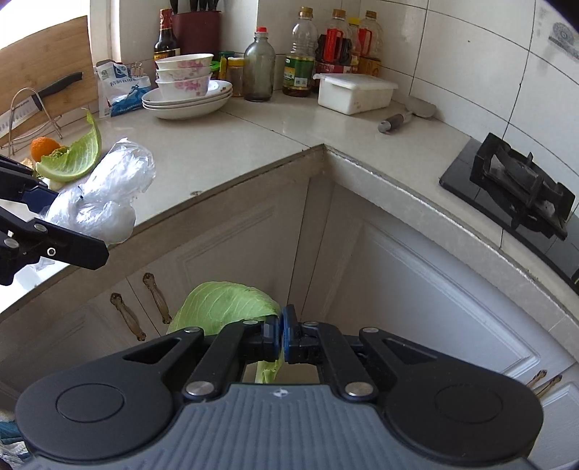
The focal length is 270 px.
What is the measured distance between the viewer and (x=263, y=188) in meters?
0.346

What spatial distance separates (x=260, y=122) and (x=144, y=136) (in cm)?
20.0

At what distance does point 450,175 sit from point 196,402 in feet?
1.456

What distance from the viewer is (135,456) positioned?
3.1cm

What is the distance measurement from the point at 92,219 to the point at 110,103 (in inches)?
21.78

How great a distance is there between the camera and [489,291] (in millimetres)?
328

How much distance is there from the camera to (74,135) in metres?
0.409

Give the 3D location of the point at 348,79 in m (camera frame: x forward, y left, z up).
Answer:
(0.485, -0.144, 0.362)

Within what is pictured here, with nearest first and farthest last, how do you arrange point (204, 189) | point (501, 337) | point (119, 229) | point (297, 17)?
point (119, 229) < point (204, 189) < point (501, 337) < point (297, 17)

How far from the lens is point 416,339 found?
0.501m

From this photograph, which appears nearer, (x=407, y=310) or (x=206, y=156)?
(x=206, y=156)

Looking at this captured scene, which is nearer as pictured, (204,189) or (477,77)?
(204,189)

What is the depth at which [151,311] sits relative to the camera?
1.331 ft

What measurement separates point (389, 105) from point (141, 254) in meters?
0.731

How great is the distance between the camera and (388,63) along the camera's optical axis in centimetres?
66.6

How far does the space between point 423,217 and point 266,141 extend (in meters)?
0.248

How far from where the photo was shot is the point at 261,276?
617mm

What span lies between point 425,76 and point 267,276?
75.6 cm

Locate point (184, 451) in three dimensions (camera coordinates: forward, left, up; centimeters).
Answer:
(3.5, 1.7, -3.6)

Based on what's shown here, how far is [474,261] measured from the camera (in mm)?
295

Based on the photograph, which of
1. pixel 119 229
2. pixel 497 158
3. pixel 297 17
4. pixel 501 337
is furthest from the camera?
pixel 297 17

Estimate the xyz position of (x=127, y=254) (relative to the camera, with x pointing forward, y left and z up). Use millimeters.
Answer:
(241, 154, -6)
